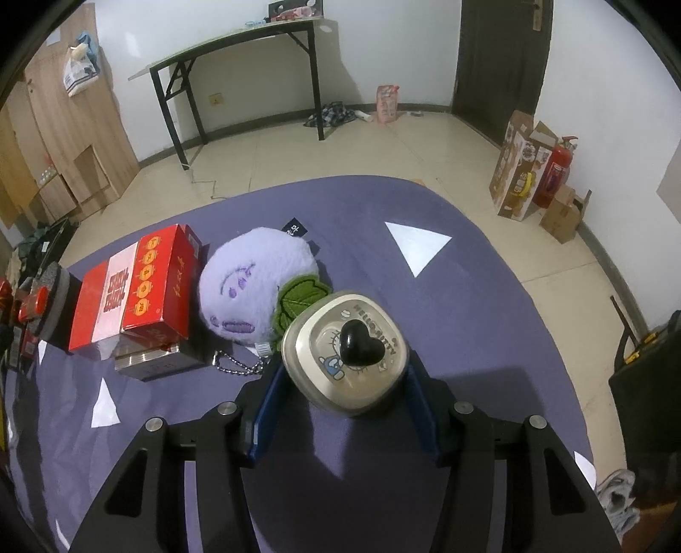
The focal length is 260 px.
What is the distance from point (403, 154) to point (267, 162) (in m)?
0.881

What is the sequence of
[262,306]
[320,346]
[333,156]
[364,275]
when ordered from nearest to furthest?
[320,346]
[262,306]
[364,275]
[333,156]

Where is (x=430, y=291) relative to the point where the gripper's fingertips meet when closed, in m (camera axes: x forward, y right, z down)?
(0.034, 0.053, -0.033)

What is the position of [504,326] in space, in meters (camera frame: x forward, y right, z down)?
(0.147, 0.101, 0.025)

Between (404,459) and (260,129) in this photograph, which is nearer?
(404,459)

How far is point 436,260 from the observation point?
0.178m

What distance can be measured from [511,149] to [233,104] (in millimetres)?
1948

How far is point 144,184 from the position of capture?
1.546 m

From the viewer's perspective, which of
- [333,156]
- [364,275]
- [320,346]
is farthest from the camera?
[333,156]

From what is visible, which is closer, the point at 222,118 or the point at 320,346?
the point at 320,346

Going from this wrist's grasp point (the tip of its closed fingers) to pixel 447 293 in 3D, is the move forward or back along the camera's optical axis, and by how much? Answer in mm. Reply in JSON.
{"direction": "forward", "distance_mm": 33}

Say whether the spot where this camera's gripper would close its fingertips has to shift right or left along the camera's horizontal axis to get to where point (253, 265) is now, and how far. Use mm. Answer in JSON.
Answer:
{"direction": "left", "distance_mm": 46}

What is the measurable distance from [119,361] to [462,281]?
0.731 feet

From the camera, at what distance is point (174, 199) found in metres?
1.393

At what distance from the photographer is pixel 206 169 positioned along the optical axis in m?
1.557

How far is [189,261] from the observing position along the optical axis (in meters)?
0.139

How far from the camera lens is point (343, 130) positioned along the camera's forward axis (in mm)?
1761

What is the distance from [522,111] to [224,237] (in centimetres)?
200.6

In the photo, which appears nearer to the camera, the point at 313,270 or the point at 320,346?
the point at 320,346

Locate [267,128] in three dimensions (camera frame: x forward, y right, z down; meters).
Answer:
(1.853, -0.623, -1.284)

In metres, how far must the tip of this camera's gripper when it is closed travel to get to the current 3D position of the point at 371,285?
0.055

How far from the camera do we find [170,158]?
5.680 feet

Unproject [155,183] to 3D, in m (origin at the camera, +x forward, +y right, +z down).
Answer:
(1.532, -1.403, -0.765)

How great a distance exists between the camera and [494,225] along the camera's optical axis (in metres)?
1.179

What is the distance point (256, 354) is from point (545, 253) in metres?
1.421

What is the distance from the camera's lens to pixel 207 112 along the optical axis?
1.614 m

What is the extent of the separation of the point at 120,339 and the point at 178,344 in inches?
1.38
